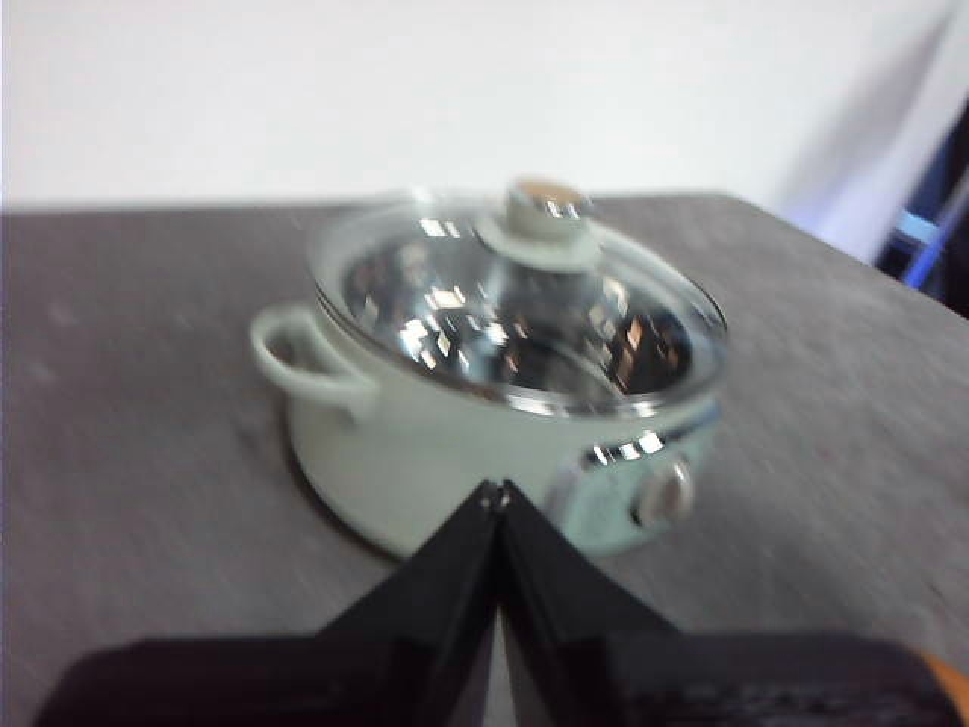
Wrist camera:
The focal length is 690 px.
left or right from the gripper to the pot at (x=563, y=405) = right
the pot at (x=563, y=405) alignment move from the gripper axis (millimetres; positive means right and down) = (30, 51)
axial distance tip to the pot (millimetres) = 161
